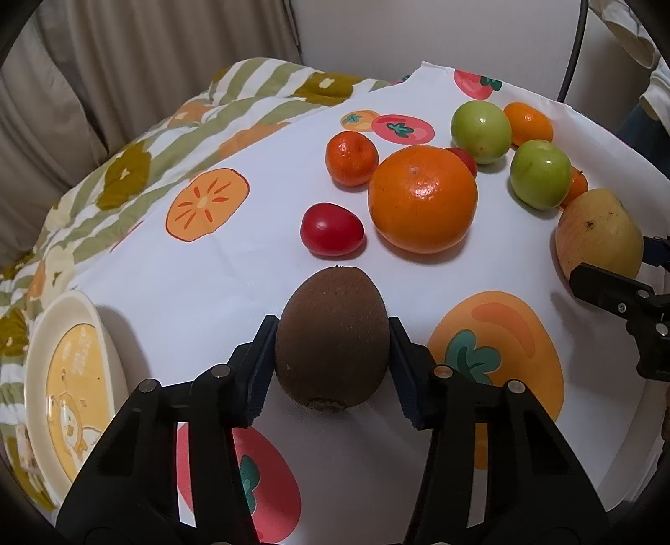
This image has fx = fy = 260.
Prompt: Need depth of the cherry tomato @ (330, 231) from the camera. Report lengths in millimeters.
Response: Around 137 mm.

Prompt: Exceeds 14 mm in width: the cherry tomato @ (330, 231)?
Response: Yes.

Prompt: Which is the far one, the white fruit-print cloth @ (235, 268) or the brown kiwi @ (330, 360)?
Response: The white fruit-print cloth.

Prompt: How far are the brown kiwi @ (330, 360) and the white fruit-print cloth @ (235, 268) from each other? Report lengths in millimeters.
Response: Around 98 mm.

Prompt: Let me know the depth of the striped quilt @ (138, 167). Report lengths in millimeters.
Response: Around 561 mm.

